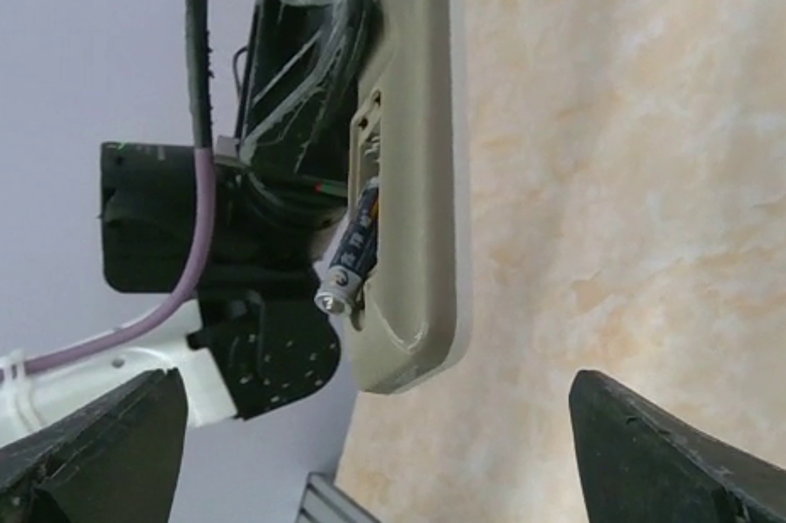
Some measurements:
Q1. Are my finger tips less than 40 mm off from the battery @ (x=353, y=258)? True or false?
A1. False

